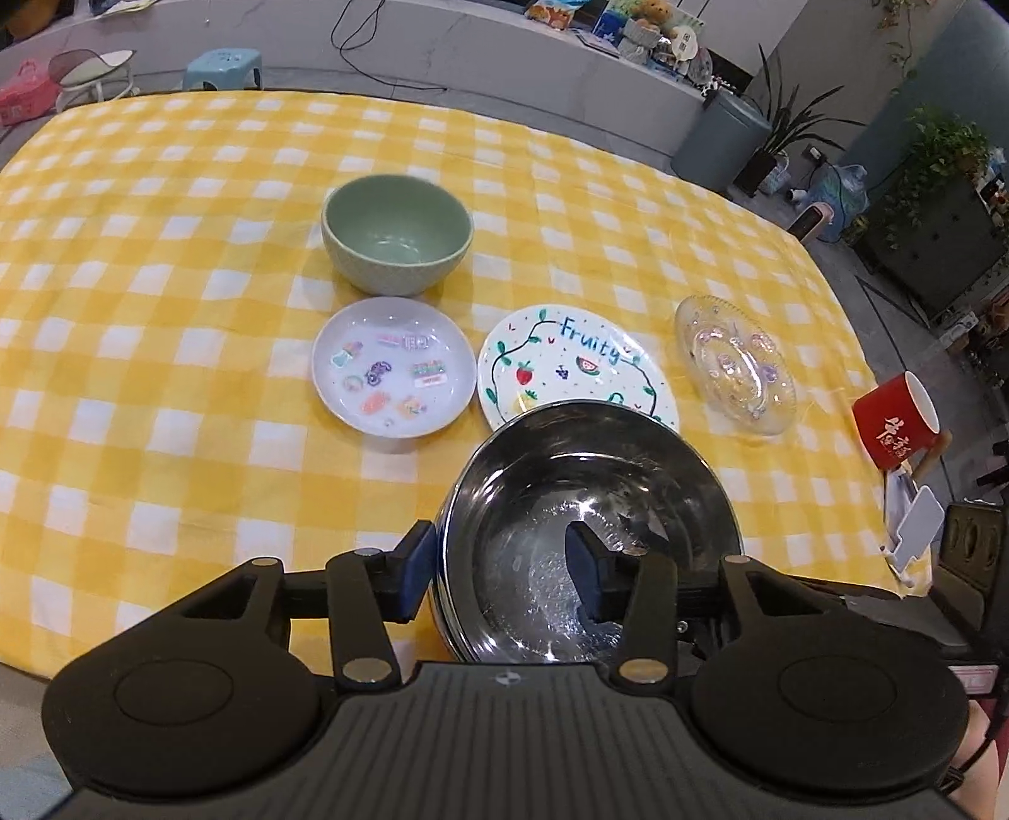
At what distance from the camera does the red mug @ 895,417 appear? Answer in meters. 0.374 meters
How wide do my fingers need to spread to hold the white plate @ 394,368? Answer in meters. 0.096 meters
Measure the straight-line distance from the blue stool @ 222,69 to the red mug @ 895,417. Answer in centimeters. 156.6 centimeters
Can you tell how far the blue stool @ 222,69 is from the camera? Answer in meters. 0.815 meters
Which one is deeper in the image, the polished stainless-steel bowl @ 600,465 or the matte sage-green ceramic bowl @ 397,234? the matte sage-green ceramic bowl
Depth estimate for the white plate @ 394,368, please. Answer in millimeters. 271 millimeters
